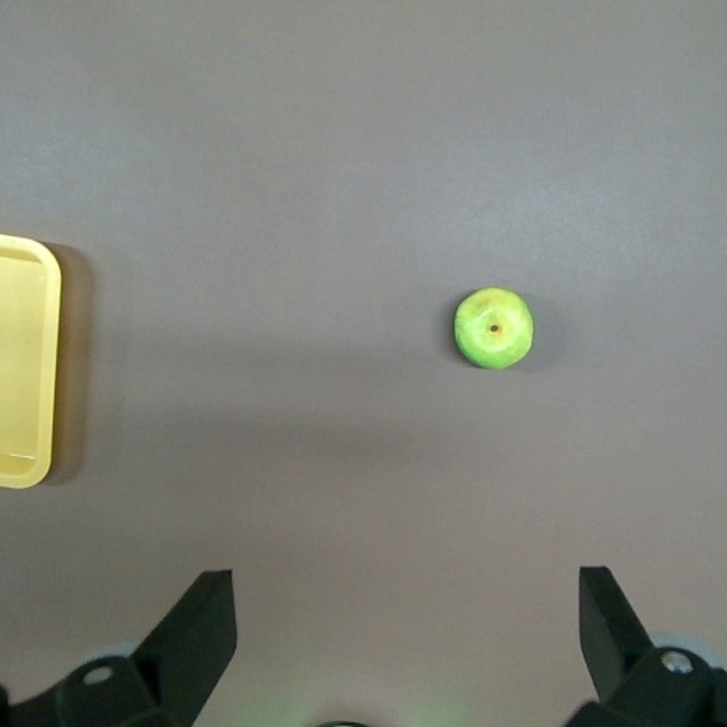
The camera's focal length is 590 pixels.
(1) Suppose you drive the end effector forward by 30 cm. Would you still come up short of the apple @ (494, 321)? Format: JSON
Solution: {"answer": true}
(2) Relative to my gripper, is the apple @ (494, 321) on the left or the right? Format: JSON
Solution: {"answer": "right"}
